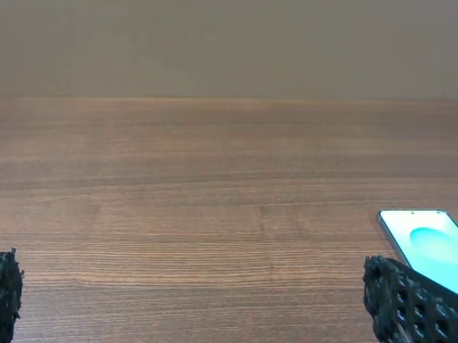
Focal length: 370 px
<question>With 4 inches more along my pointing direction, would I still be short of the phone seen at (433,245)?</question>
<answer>yes</answer>
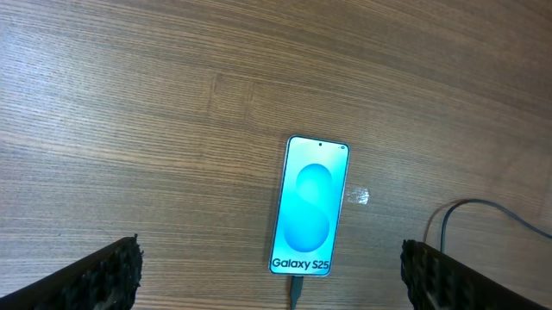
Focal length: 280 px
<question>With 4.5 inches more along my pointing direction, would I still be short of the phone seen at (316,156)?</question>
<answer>yes</answer>
